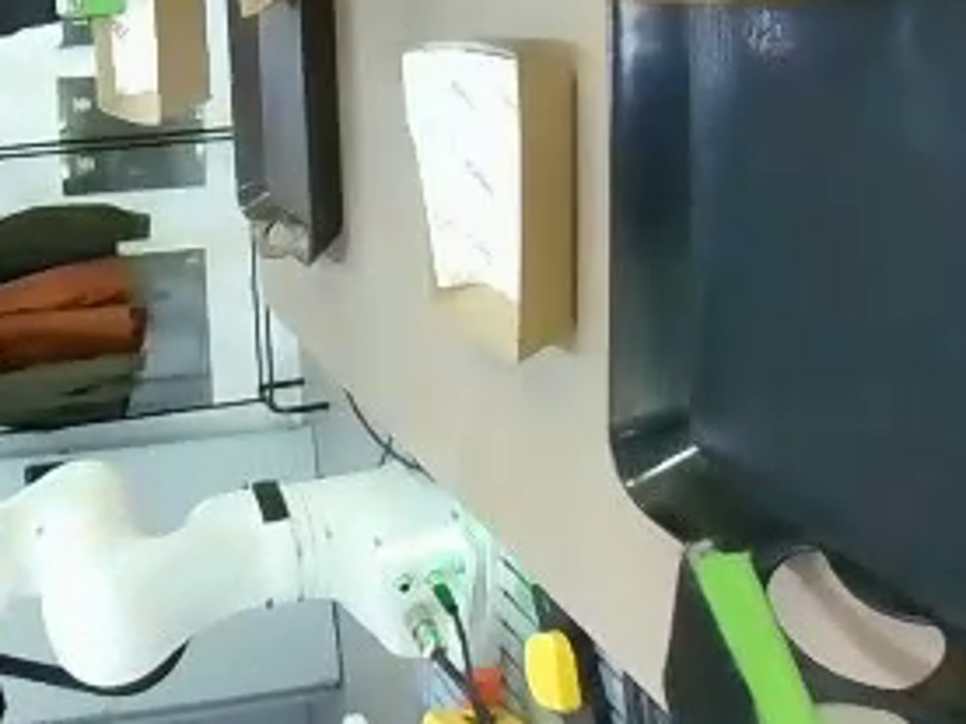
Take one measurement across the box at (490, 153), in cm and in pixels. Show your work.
Actual size ≈ 15.2 cm
Edges: (490, 43), (490, 348)
Size in pixels = 348 − 43 = 305 px
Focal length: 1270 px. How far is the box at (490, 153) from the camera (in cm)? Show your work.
Distance = focal length × actual size ÷ size in pixels = 1270 × 15.2 ÷ 305 = 63.3 cm
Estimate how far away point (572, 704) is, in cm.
89.6
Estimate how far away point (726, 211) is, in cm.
43.9
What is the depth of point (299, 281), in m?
1.116
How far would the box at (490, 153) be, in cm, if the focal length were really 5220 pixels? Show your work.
Distance = focal length × actual size ÷ size in pixels = 5220 × 15.2 ÷ 305 = 260.1 cm
